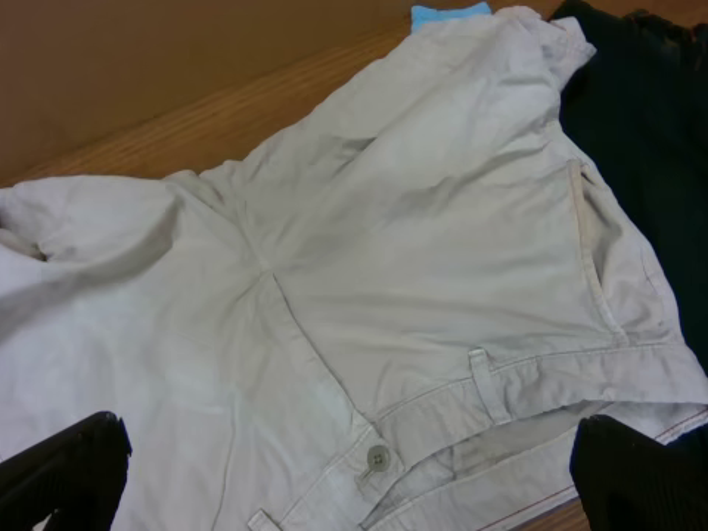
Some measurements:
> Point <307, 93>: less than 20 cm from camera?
No
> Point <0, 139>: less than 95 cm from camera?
Yes
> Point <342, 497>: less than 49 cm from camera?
Yes
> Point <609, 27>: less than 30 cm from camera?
No
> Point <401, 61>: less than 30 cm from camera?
No
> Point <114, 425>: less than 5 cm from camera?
No
